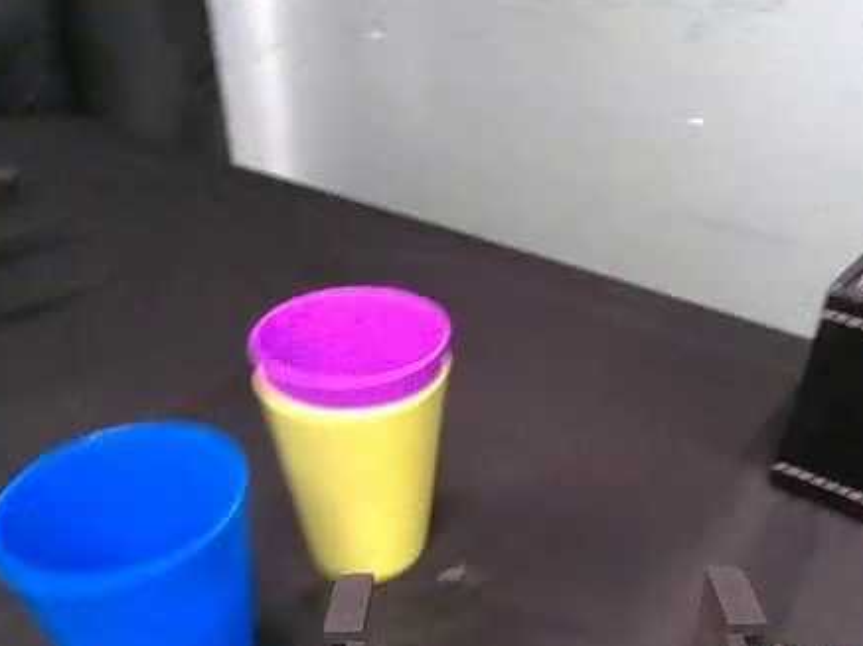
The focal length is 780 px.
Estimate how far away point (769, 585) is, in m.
0.294
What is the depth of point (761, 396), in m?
0.400
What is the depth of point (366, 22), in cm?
87.0
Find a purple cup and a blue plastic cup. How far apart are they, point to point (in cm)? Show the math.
Purple cup: pixel (348, 348), depth ≈ 28.5 cm
Blue plastic cup: pixel (119, 540), depth ≈ 24.0 cm
Difference in the image plane ≈ 9.0 cm
Depth difference = 28.5 - 24.0 = 4.5 cm
Total distance = √(difference in the image plane² + depth difference²) = √(9.0² + 4.5²) = 10.1 cm
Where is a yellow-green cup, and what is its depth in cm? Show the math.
Pixel: (320, 402)
Edge pixels: (271, 433), (439, 433)
Size in the image = 439 - 271 = 168 px
Real size ≈ 5.4 cm
Distance = focal length · real size / size in the image = 780 · 5.4 / 168 = 25.1 cm
